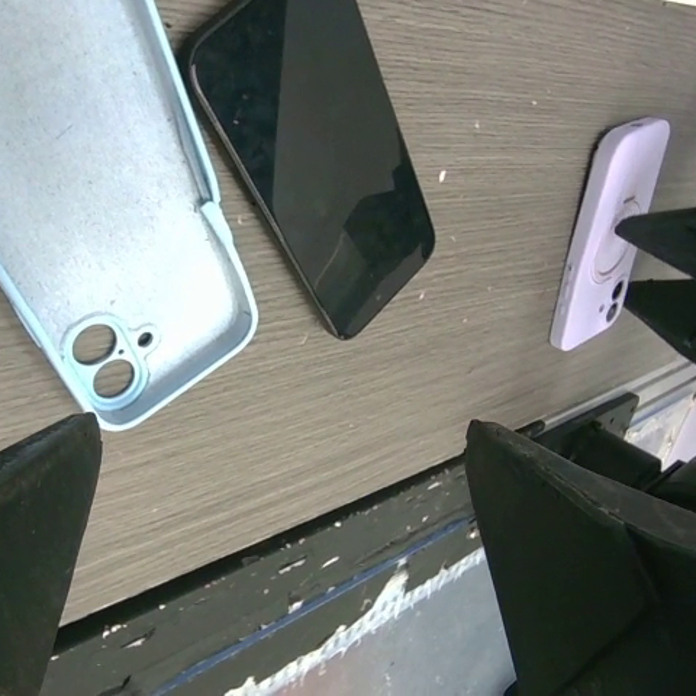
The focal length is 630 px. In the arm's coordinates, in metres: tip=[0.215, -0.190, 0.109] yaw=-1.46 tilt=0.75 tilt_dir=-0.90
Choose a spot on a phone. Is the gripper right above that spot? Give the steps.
Phone: at (280, 61)
Spot straight below the gripper: (113, 300)
Offset right in the image: about 0.067 m
Offset up in the image: about 0.071 m
Image right, in the arm's axes = (cos(yaw), sin(yaw)) = (cos(-1.46), sin(-1.46)) = (0.111, -0.994)
Image up, in the arm's axes = (-sin(yaw), cos(yaw)) = (0.994, 0.111)
Move = offset right * image right + offset up * image up = 0.067 * (0.111, -0.994) + 0.071 * (0.994, 0.111) = (0.078, -0.059) m
Goal = tip + move = (0.215, -0.190) + (0.078, -0.059) = (0.293, -0.249) m
Distance to move = sqrt(0.078^2 + (-0.059)^2) = 0.098 m
Lined up (within 0.02 m)? 0.098 >= 0.02, so no
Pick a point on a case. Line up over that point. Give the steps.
Case: at (28, 90)
Spot straight below the gripper: (113, 300)
Offset right in the image: about -0.016 m
Offset up in the image: about 0.068 m
Image right, in the arm's axes = (cos(yaw), sin(yaw)) = (cos(-1.46), sin(-1.46)) = (0.111, -0.994)
Image up, in the arm's axes = (-sin(yaw), cos(yaw)) = (0.994, 0.111)
Move = offset right * image right + offset up * image up = -0.016 * (0.111, -0.994) + 0.068 * (0.994, 0.111) = (0.066, 0.023) m
Goal = tip + move = (0.215, -0.190) + (0.066, 0.023) = (0.281, -0.167) m
Distance to move = sqrt(0.066^2 + 0.023^2) = 0.070 m
Lined up already (within 0.02 m)? 0.070 >= 0.02, so no
